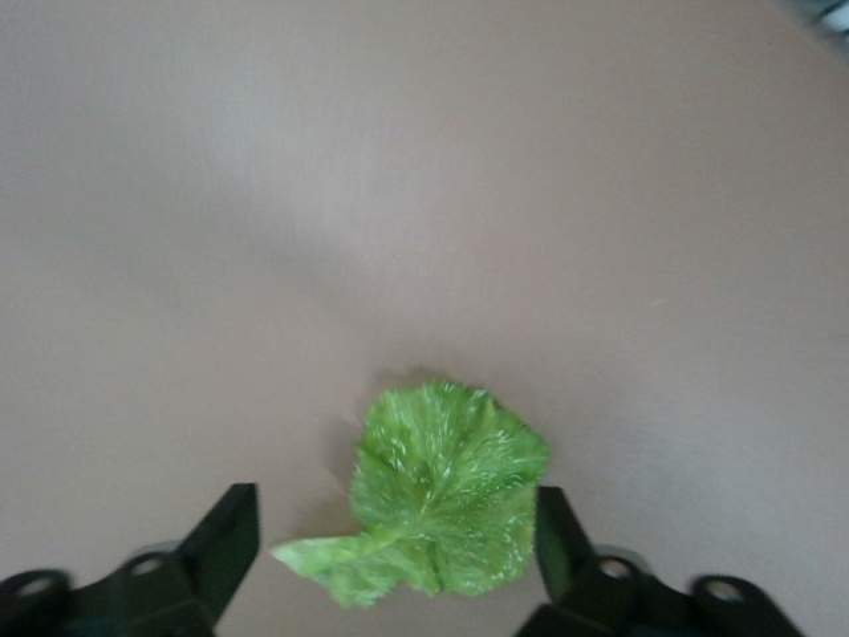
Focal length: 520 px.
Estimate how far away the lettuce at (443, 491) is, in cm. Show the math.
True size ≈ 14.6 cm
Edge pixels: (366, 606), (500, 409)
Apparent size = √((500 - 366)² + (606 - 409)²) = 238 px
Depth = focal length × true size / apparent size = 520 × 14.6 / 238 = 31.9 cm
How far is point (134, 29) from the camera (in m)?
0.29
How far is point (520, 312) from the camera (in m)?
0.30
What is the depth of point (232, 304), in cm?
29.9
